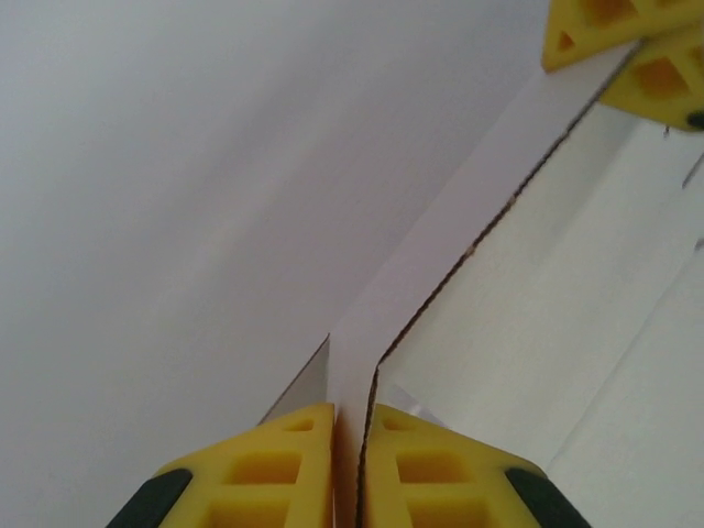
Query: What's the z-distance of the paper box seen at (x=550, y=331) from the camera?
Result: roughly 20.7 centimeters
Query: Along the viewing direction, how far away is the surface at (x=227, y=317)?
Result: roughly 24.1 centimeters
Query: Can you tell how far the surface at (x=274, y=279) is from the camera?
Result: roughly 24.2 centimeters
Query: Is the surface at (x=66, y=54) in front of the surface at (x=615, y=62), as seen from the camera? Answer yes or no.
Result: no
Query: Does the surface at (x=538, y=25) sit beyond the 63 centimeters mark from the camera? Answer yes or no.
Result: no
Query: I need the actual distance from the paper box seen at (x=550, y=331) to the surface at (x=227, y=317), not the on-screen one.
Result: roughly 16.9 centimeters
